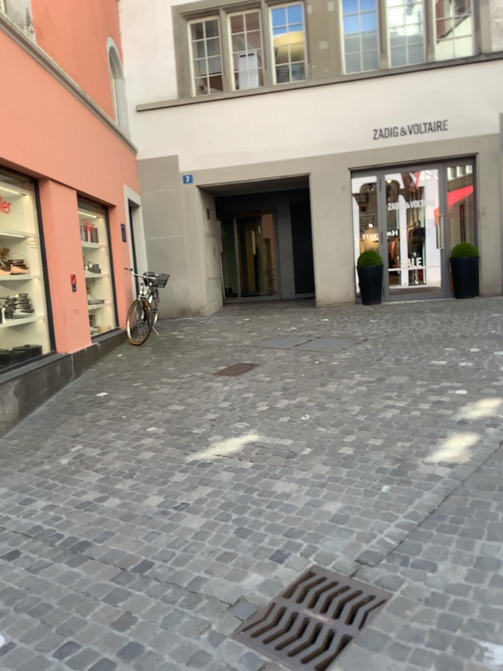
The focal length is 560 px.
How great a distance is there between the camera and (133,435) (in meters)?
4.25

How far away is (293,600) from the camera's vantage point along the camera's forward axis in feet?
7.16

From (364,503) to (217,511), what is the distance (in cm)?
77

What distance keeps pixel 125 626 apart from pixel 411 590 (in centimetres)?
110

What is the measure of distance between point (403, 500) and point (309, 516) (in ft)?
1.62

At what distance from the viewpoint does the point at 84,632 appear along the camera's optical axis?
6.82 feet

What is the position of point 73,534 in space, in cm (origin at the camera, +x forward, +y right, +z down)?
(283, -91, 102)

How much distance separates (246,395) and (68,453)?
1614 mm

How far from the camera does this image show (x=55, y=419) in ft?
15.7

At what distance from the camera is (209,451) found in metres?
3.79

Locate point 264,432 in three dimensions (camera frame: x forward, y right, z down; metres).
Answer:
(4.02, 0.09, 0.72)

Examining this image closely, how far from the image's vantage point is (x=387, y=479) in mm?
3082

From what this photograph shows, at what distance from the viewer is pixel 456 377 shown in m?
4.86

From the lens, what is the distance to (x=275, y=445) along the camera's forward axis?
3.76 metres

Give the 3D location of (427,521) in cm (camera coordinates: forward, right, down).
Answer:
(262, 82, 89)

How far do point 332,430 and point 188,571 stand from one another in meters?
1.77

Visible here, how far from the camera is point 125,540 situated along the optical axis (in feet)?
8.96
